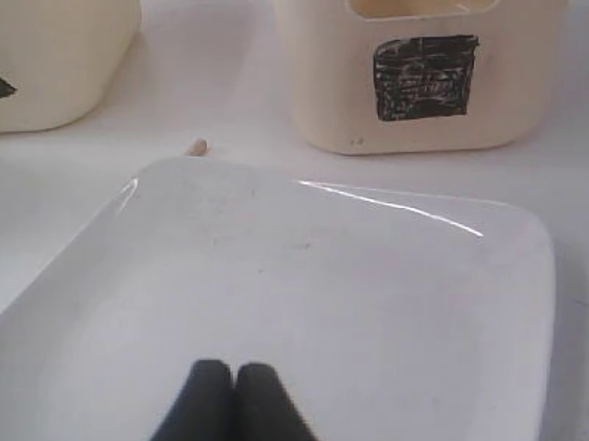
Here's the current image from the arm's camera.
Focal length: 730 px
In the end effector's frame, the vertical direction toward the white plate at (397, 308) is down.
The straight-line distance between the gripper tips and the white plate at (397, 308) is 0.230 m.
